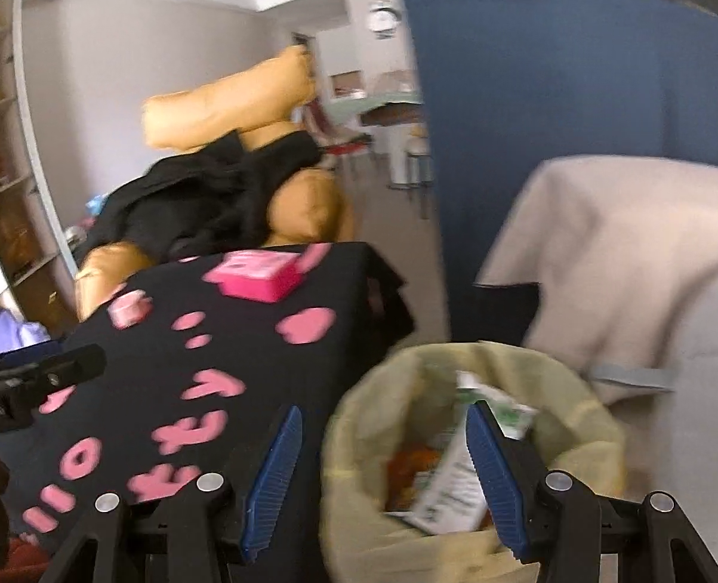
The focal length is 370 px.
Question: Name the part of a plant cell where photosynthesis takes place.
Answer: The chloroplast

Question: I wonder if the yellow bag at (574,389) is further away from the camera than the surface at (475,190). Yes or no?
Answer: no

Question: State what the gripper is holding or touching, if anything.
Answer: The gripper's jaws are open and don't appear to be holding anything.

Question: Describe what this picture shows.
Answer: A room seen from behind an open gripper, with a bin lined with a yellowish bag holding some wrappers, a table with a black and pink cloth, and an orange-tan armchair with black fabric draped on it.

